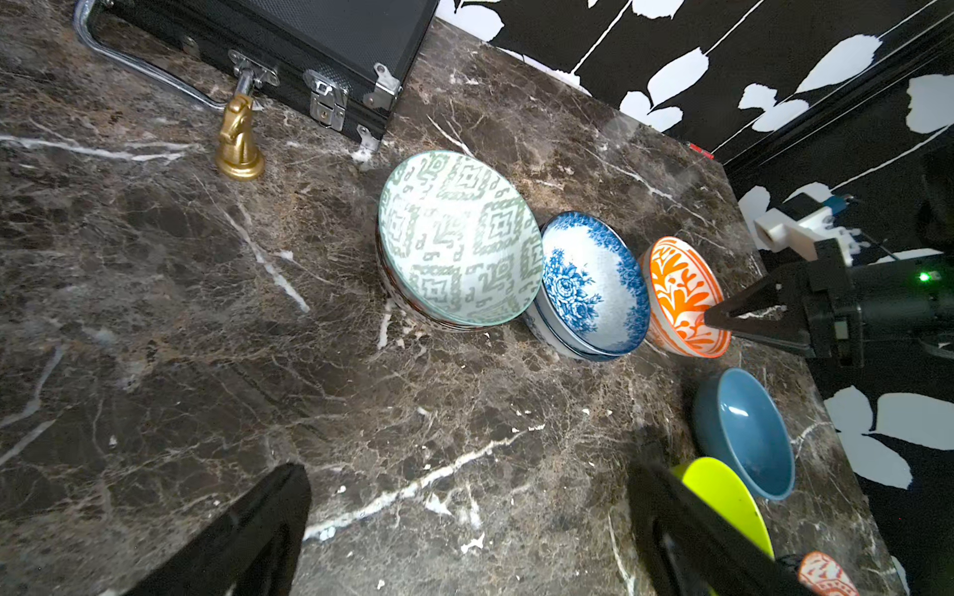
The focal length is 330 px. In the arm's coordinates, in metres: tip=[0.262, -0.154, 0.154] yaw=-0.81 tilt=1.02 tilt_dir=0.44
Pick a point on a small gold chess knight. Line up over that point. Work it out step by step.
Small gold chess knight: at (238, 141)
Where the gripper would land: (365, 474)
Error right in the image ≈ -0.113 m
Error up in the image ≈ 0.180 m
Image right, in the arm's axes = (cos(yaw), sin(yaw)) = (cos(-0.81), sin(-0.81)) = (0.689, -0.724)
Image up, in the arm's axes = (-sin(yaw), cos(yaw)) = (0.724, 0.689)
Move = error right · image right + error up · image up = -0.113 · (0.689, -0.724) + 0.180 · (0.724, 0.689) = (0.052, 0.206) m
Goal = tip + move = (0.262, -0.154) + (0.052, 0.206) = (0.314, 0.052) m
Length of the move = √(0.052² + 0.206²) = 0.212 m
Already lined up (within 0.02 m)? 0.212 ≥ 0.02, so no
